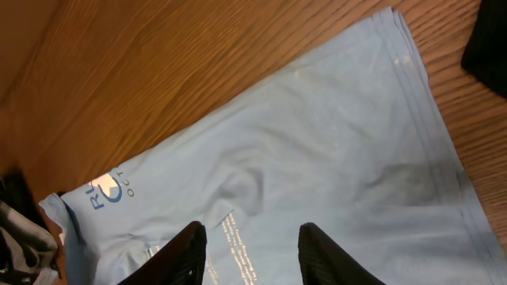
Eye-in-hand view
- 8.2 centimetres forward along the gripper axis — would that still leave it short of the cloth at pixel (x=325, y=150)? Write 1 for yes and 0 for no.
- 1
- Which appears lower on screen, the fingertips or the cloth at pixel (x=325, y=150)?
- the fingertips
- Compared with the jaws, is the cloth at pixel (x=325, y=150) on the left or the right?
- right
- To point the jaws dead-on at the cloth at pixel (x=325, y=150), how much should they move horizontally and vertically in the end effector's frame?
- right by 7.5 centimetres, down by 4.8 centimetres
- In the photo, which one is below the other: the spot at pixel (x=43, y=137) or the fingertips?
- the fingertips
